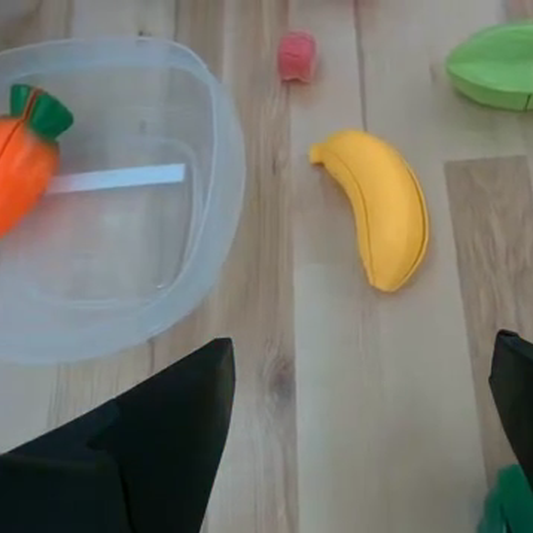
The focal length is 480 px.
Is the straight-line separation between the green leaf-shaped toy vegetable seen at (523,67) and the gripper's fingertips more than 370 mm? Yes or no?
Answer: No
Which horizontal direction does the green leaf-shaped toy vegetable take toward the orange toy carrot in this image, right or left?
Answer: left
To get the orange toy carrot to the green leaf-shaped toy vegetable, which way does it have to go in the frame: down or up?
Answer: up
